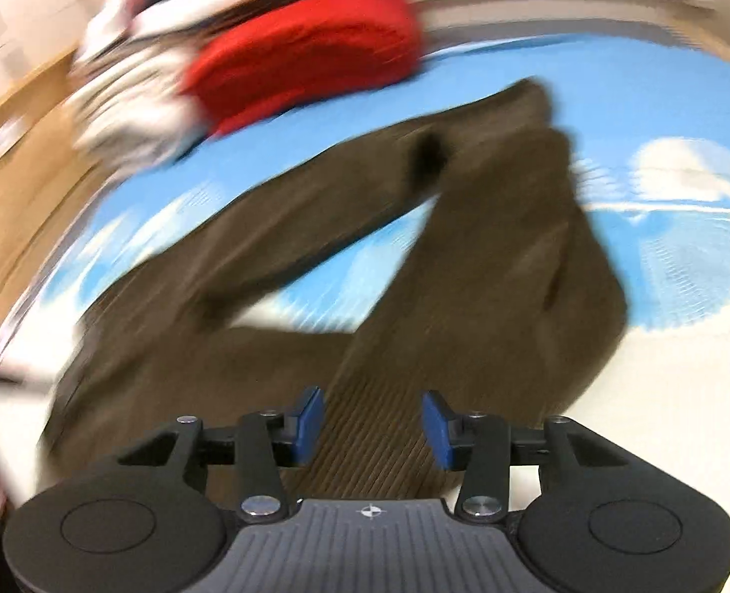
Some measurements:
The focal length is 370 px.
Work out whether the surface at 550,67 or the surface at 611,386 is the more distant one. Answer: The surface at 550,67.
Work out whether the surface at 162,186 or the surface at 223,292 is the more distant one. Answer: The surface at 162,186.
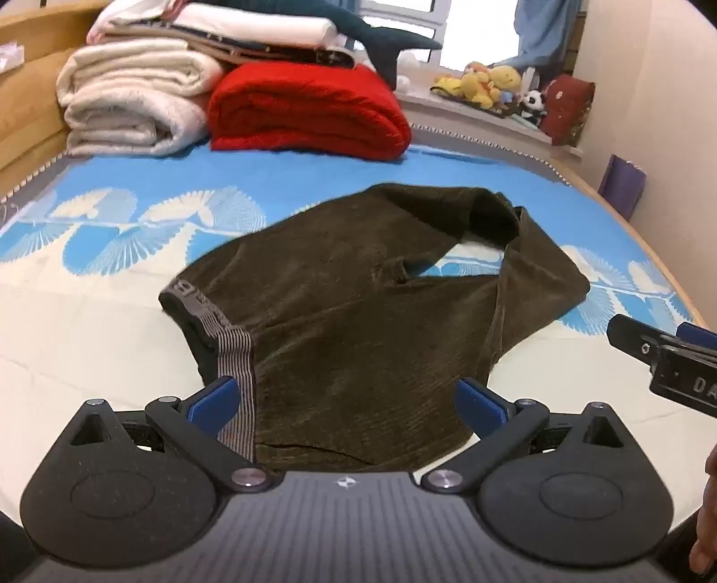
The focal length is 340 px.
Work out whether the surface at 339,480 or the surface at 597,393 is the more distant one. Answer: The surface at 597,393.
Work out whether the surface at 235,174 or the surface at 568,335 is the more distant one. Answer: The surface at 235,174.
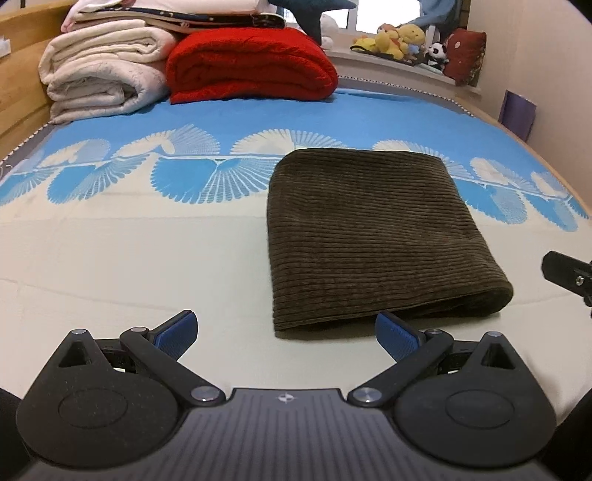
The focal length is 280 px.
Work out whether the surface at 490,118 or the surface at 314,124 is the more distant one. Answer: The surface at 490,118.
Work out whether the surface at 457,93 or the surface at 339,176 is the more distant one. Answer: The surface at 457,93.
